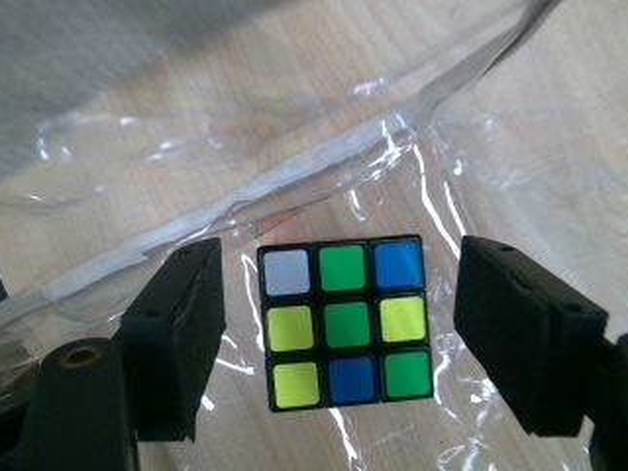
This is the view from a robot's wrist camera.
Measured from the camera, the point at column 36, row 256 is 20 centimetres away.
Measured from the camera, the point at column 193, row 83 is 20 centimetres away.
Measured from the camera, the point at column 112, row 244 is 20 centimetres away.
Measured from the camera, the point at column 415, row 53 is 20 centimetres away.
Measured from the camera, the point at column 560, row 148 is 20 centimetres away.
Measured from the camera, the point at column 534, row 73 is 20 centimetres away.
